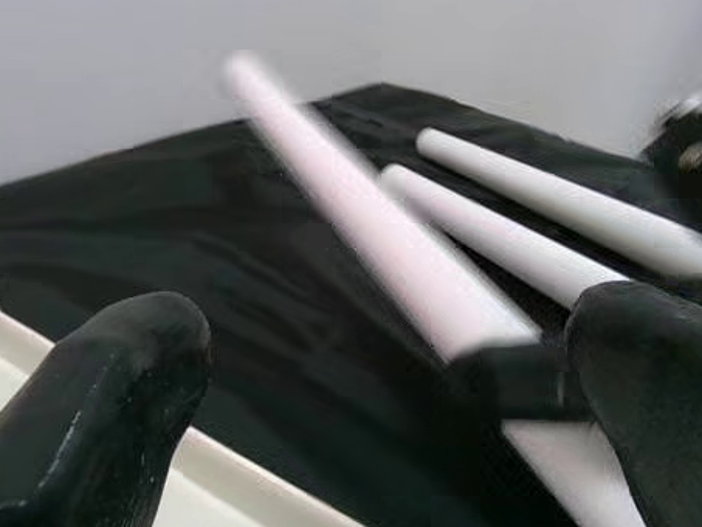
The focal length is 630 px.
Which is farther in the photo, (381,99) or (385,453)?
(381,99)

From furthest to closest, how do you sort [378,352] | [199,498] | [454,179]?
[454,179] → [378,352] → [199,498]

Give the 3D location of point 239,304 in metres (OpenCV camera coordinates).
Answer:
(-0.070, 0.025, 0.393)

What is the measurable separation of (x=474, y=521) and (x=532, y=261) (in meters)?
0.184

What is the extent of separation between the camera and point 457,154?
2.001 ft

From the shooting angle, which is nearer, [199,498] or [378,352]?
[199,498]

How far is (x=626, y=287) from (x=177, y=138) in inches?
21.84

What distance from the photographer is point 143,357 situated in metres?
0.074

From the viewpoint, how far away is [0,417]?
64 mm

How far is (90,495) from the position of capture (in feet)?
0.196

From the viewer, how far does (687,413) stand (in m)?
0.073

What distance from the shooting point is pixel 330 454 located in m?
0.292

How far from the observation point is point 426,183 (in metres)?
0.502

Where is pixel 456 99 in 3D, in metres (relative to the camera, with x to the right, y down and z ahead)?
(0.137, -0.214, 0.830)

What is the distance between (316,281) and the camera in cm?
42.2

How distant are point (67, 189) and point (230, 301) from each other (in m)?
0.207

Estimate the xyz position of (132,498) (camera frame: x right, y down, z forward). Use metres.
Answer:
(-0.025, 0.027, 0.070)

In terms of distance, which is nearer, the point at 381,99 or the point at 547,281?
the point at 547,281

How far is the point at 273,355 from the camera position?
353 millimetres

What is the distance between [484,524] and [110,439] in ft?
0.770

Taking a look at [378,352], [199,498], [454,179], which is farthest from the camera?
[454,179]
